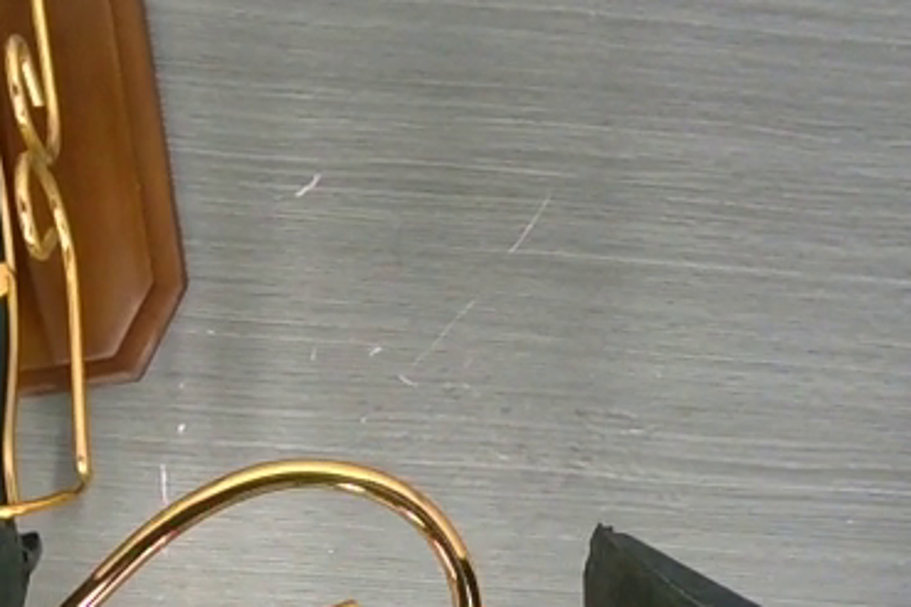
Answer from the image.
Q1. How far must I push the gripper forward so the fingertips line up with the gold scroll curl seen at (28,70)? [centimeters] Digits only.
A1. 26.4

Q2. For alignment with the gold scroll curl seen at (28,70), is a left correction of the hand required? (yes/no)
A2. Yes.

